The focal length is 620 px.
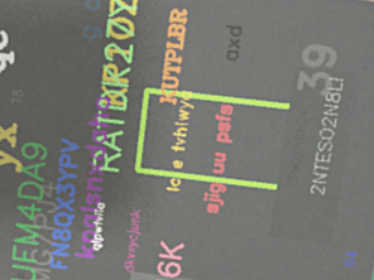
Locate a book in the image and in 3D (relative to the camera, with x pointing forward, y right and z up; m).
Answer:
[96,165], at (0.114, -0.017, -0.005)

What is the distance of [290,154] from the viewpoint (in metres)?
0.115

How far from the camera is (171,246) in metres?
0.117

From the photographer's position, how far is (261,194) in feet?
0.380

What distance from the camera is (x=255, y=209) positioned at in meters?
0.116

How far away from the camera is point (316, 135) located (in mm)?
114

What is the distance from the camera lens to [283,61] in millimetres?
112

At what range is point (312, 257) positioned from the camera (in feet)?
0.388

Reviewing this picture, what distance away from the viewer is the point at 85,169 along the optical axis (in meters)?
0.114
